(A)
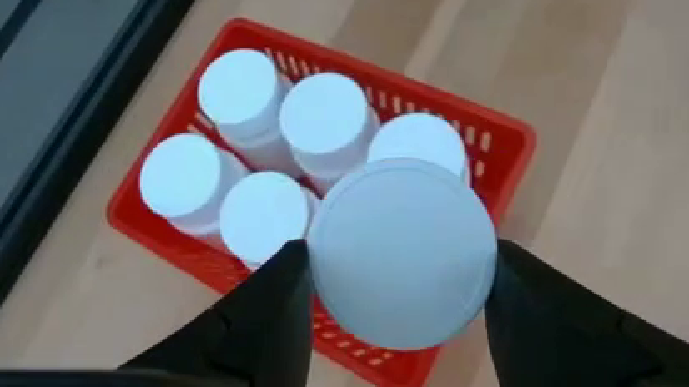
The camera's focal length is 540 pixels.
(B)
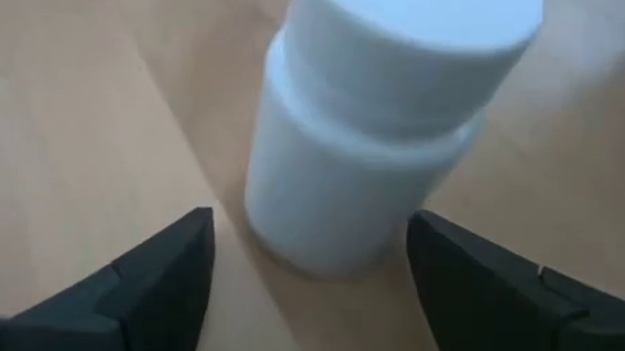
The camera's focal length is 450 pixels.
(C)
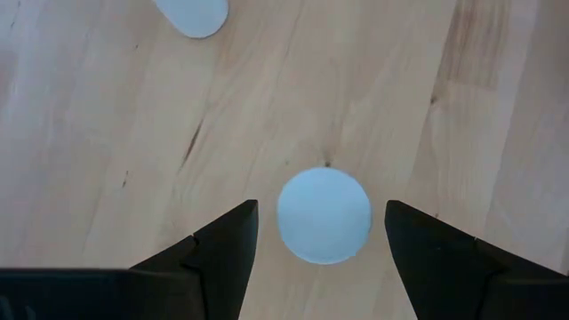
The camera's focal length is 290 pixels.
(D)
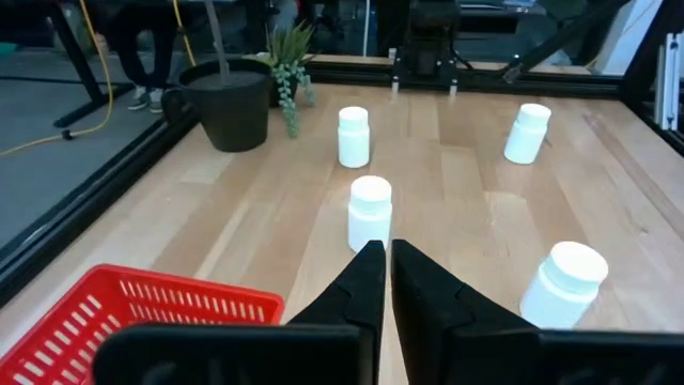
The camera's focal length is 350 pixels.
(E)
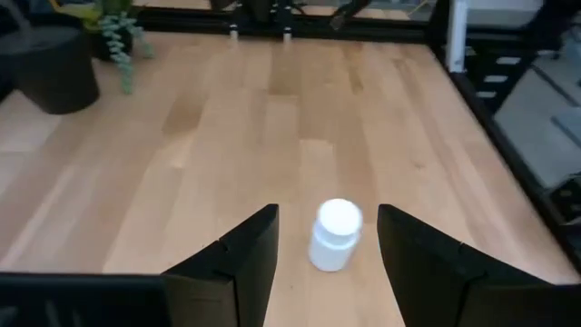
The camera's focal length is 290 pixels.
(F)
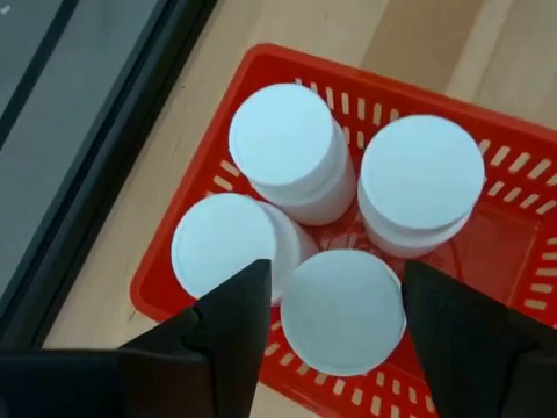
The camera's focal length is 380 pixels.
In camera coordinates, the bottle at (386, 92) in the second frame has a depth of 6.2cm.
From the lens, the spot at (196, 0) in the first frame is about 32.3cm away.
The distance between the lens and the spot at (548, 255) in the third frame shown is 15.7cm.
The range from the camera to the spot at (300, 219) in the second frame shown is 9.2cm.
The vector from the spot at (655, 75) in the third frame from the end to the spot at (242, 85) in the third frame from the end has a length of 65.2cm.
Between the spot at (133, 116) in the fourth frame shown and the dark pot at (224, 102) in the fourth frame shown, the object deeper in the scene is the spot at (133, 116) in the fourth frame shown.
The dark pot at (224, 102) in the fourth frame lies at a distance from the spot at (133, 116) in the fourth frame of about 240.3cm.
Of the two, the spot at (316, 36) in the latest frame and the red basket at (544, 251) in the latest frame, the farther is the spot at (316, 36) in the latest frame.
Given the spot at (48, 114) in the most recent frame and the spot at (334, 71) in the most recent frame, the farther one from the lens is the spot at (48, 114) in the most recent frame.
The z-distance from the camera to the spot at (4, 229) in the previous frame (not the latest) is 28.9cm.
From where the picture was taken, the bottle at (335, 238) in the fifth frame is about 23.5cm away.
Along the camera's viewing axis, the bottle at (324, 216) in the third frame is 10.3cm out.
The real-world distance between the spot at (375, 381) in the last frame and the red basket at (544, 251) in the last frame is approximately 8.7cm.
